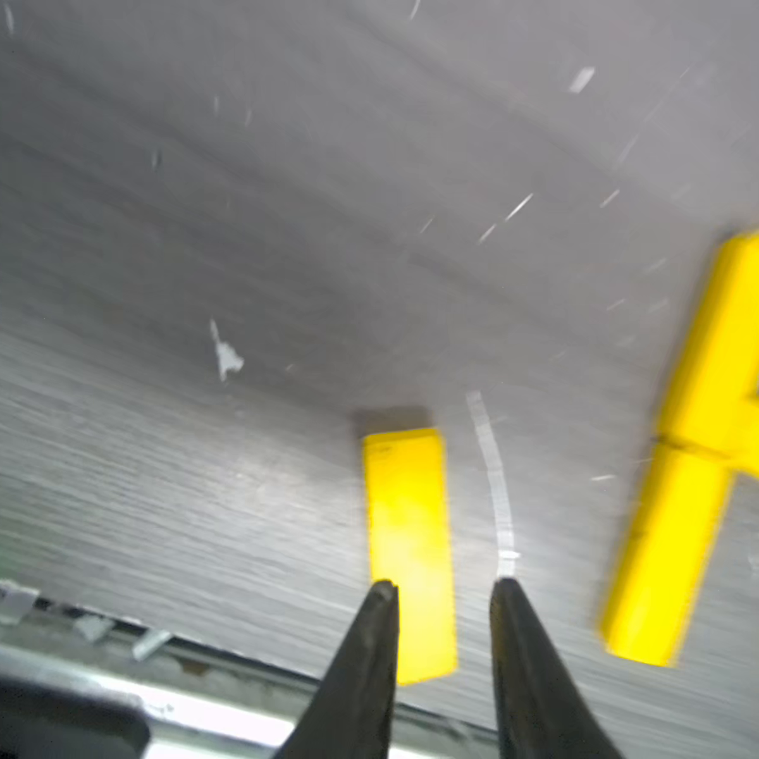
the yellow bar at (403, 456), width
Tell me briefly. The yellow bar at (403, 456) has a width of 2.9 centimetres.
Roughly how long would you say the yellow bar at (403, 456) is? Tell me briefly. Along its longest axis, the yellow bar at (403, 456) measures 8.8 centimetres.
Depth of the yellow bar at (403, 456) from the viewer? Tell me briefly. Relative to the camera, the yellow bar at (403, 456) sits at a depth of 15.0 centimetres.
